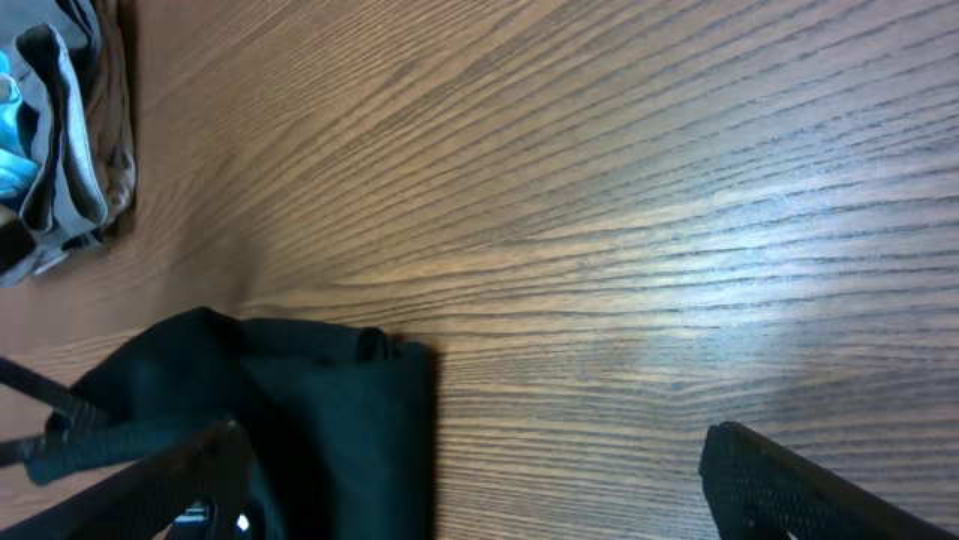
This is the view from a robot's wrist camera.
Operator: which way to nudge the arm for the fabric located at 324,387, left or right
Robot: Left
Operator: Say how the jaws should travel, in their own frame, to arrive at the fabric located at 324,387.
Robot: Left by 0.076 meters, then down by 0.083 meters, then forward by 0.122 meters
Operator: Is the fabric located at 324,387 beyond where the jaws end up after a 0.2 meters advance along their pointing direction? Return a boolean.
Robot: False
